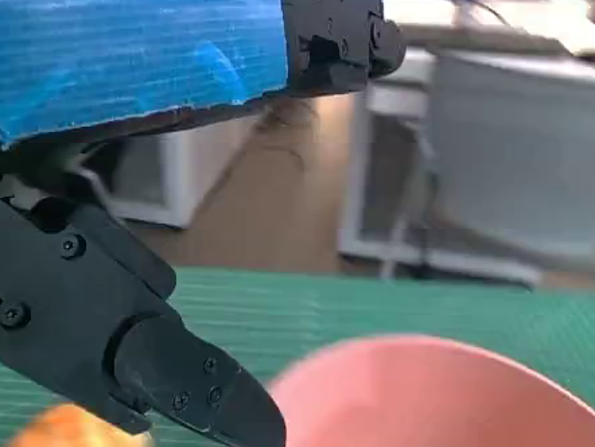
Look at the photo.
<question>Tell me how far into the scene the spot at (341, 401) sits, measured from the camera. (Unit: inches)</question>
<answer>Depth: 12.3 inches.</answer>
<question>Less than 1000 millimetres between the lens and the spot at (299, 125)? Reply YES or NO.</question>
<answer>NO.</answer>
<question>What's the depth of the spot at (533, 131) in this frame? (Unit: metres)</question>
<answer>About 1.029 metres.</answer>
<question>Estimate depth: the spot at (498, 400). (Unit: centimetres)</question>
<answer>It's 31.7 centimetres away.</answer>
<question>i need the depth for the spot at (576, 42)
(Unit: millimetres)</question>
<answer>Depth: 1224 millimetres.</answer>
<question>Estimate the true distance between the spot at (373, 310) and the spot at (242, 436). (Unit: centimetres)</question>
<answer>I'd say 37.2 centimetres.</answer>
